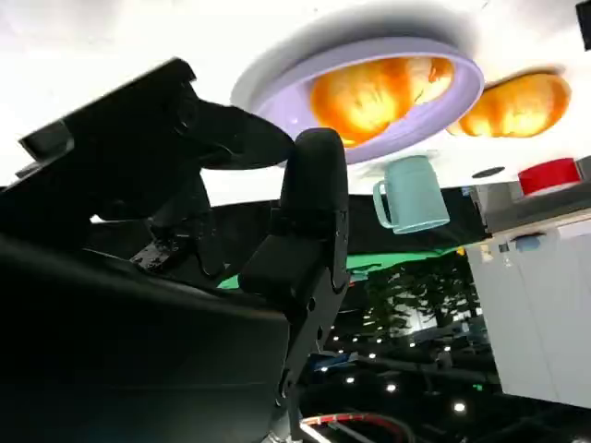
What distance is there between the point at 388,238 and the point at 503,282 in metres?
1.780

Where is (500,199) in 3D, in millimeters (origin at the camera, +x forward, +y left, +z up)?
(2028, -1157, 143)

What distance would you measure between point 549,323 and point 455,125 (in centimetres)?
234.2

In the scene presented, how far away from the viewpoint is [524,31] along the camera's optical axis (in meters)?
0.257

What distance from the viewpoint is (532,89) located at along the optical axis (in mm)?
310

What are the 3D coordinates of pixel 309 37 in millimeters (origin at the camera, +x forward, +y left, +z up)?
(221, -9, 116)

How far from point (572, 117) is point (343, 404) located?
410.0 cm

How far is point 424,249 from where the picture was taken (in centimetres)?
106.2

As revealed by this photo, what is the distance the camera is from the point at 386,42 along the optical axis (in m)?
0.216

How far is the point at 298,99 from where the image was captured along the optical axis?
0.945 feet

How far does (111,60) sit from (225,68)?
0.222ft

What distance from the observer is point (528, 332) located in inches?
89.13

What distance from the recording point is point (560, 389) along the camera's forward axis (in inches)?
84.22

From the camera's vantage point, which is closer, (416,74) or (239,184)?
(416,74)

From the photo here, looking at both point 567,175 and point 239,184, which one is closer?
point 239,184

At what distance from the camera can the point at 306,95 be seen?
0.286m

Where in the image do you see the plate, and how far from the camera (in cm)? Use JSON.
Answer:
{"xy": [277, 91], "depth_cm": 23.3}

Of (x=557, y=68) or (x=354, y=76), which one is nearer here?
(x=354, y=76)
